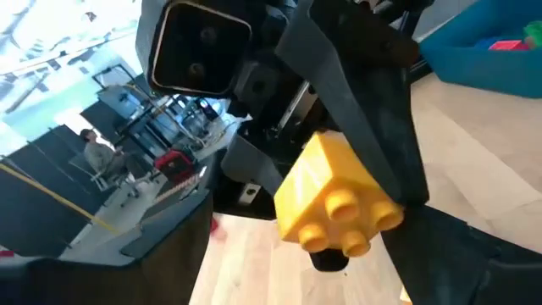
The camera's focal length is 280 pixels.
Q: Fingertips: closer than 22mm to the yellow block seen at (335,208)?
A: No
